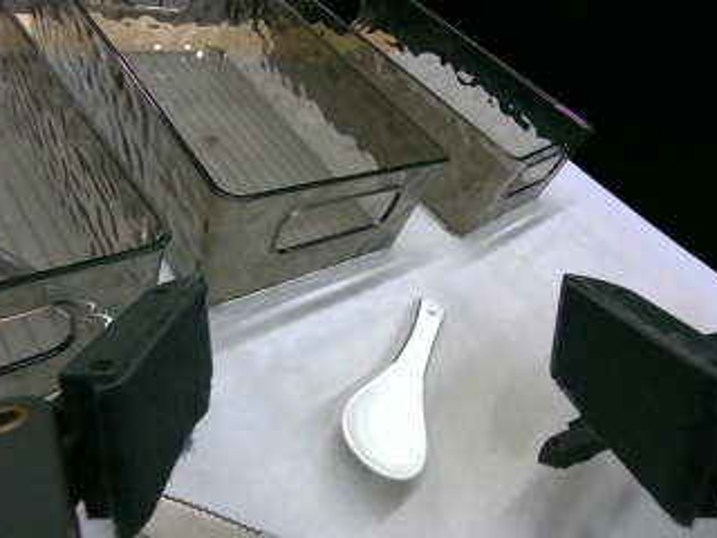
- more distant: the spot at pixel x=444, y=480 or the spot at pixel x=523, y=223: the spot at pixel x=523, y=223
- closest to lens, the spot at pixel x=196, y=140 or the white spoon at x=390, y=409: the white spoon at x=390, y=409
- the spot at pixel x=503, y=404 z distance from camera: 0.28 meters
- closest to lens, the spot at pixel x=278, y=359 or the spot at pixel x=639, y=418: the spot at pixel x=639, y=418
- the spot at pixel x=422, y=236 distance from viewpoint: 0.36 meters
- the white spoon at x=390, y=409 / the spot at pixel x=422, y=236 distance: 0.15 meters
